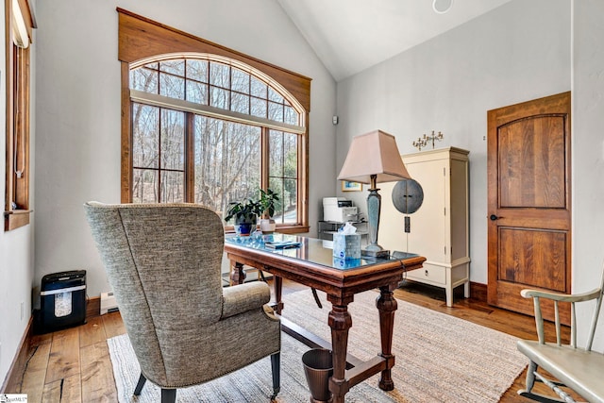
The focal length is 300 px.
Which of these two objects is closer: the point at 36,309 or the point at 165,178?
the point at 36,309

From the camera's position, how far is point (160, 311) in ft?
4.01

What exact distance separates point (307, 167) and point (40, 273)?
3363 mm

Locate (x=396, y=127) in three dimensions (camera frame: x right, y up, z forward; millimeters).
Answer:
(1341, 1041, 4188)

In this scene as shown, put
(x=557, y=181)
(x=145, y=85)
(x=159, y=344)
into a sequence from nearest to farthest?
(x=159, y=344), (x=557, y=181), (x=145, y=85)

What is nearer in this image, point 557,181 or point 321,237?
point 557,181

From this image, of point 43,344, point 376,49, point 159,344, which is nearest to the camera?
point 159,344

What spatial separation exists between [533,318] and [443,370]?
1540mm

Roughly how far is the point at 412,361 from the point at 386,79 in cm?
372

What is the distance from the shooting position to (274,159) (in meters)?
4.41

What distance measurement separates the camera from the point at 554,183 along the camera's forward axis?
275 cm

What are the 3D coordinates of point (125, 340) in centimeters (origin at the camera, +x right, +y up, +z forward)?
(-140, -110, 235)

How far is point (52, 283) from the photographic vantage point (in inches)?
99.3

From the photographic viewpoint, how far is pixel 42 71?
2666 millimetres

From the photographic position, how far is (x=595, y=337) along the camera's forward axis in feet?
5.55

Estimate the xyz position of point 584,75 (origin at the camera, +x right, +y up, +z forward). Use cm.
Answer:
(171, 77, 179)

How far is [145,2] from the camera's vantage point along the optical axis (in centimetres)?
320

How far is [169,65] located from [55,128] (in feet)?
4.51

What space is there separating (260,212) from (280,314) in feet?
3.13

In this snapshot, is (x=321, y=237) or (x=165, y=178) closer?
(x=165, y=178)

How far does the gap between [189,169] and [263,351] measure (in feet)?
8.54

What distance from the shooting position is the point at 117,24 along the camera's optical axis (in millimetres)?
3029

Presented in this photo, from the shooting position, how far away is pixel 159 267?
3.85ft
